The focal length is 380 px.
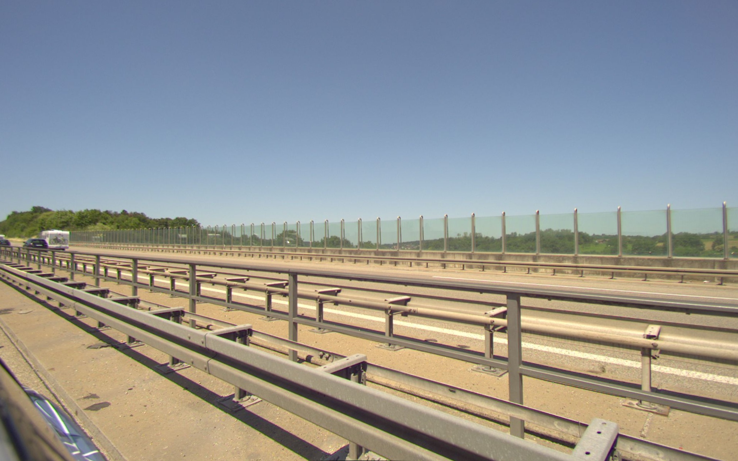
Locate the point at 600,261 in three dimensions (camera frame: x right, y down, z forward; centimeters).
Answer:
(1231, 162, 1992)

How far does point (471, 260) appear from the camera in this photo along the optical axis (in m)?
24.6

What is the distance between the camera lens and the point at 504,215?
23.5 metres

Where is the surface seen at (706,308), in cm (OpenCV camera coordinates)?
(883, 199, 987)

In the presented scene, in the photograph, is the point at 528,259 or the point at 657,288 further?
the point at 528,259

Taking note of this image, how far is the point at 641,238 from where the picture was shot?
1888 cm

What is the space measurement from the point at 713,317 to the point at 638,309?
139 centimetres

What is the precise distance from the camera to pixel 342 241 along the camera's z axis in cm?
3257

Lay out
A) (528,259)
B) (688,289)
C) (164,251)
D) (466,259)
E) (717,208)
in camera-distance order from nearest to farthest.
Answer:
(688,289) < (717,208) < (528,259) < (466,259) < (164,251)

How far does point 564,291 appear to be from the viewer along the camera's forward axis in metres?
13.8

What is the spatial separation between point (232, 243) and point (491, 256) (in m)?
31.3

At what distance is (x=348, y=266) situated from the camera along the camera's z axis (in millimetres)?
29713

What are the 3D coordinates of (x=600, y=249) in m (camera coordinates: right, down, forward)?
(12.47, 1.06, 20.17)

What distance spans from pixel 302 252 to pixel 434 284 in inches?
868

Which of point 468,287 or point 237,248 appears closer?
point 468,287

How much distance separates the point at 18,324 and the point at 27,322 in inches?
5.4

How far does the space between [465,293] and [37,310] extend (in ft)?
36.1

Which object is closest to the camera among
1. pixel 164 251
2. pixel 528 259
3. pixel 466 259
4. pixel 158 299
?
pixel 158 299

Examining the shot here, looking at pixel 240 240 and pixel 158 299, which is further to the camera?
pixel 240 240

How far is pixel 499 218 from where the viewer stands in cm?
2380

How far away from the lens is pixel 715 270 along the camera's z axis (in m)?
16.2

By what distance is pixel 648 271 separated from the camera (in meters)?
17.6

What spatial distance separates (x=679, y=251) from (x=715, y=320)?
1243cm
